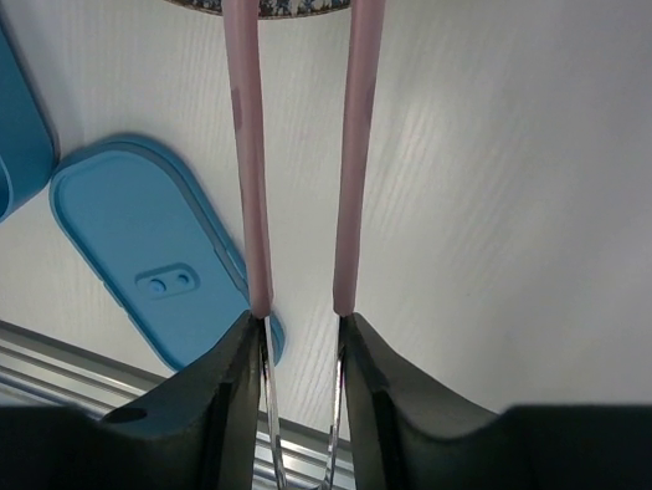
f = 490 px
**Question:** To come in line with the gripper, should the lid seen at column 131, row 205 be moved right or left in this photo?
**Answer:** right

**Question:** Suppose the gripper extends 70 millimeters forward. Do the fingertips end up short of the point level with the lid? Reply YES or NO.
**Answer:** YES

